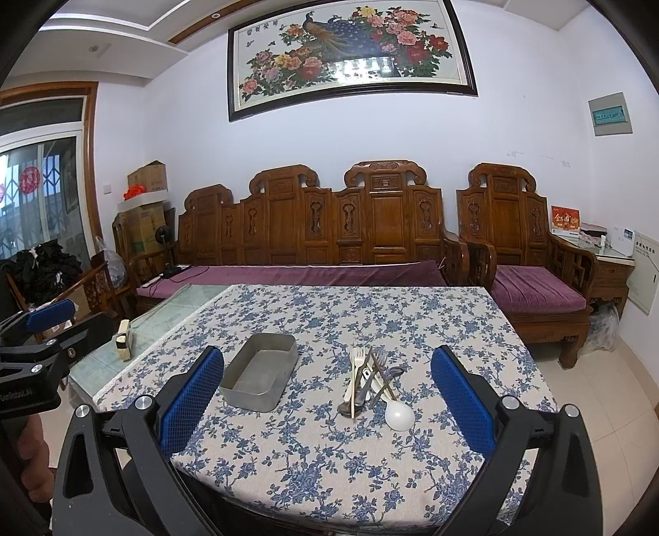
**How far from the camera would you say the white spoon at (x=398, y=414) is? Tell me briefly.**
Depth: 0.39 meters.

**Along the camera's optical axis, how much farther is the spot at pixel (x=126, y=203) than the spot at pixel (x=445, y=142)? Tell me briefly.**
0.32 meters.

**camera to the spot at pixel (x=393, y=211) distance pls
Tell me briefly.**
Roughly 1.51 meters.

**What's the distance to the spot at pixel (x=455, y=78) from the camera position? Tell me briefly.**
Roughly 1.12 meters.

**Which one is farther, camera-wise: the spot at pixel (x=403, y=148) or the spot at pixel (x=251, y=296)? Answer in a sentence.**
The spot at pixel (x=403, y=148) is more distant.

